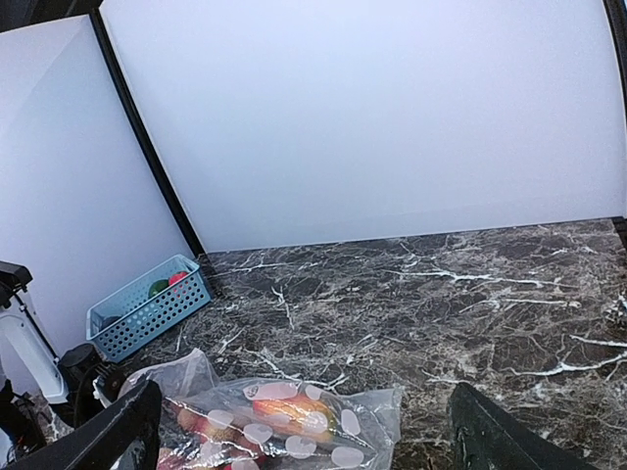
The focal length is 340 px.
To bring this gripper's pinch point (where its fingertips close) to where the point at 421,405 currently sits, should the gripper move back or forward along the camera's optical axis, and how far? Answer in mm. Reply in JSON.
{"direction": "forward", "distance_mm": 214}

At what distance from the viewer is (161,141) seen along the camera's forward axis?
3.161 feet

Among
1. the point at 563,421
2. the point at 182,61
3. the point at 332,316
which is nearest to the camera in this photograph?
the point at 563,421

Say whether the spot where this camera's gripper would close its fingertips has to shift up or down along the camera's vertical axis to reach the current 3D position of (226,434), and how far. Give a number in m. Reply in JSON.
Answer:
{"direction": "down", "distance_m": 0.140}

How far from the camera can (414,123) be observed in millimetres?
569

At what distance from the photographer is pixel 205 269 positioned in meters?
0.923

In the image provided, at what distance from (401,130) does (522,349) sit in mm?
434

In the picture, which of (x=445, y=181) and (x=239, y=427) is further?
(x=445, y=181)

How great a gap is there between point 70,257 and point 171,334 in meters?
0.428

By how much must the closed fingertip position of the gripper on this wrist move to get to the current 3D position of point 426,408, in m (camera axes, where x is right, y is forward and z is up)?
(0.127, 0.209, -0.129)

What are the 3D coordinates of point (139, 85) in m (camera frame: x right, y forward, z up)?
(-0.515, 0.888, 0.466)

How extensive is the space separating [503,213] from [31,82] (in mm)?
1228

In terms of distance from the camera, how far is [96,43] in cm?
82.9

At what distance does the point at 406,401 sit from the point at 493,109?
475mm

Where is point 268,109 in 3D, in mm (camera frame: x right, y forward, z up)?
(-80, 710, 282)

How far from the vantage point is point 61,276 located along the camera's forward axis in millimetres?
752

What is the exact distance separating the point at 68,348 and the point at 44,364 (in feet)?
1.625

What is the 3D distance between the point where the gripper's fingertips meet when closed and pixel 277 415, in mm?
249

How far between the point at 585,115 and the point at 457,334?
424 millimetres

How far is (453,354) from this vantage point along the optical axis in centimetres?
35.3

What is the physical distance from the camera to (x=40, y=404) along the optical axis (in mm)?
530

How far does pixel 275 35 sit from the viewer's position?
23.95 inches

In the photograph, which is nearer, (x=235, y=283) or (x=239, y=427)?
(x=239, y=427)

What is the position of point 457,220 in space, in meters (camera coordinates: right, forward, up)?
(0.300, 0.615, 0.029)

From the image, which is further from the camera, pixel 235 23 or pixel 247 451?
pixel 235 23

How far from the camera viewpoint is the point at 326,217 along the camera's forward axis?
77.8cm

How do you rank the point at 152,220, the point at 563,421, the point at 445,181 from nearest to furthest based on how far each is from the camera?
1. the point at 563,421
2. the point at 445,181
3. the point at 152,220
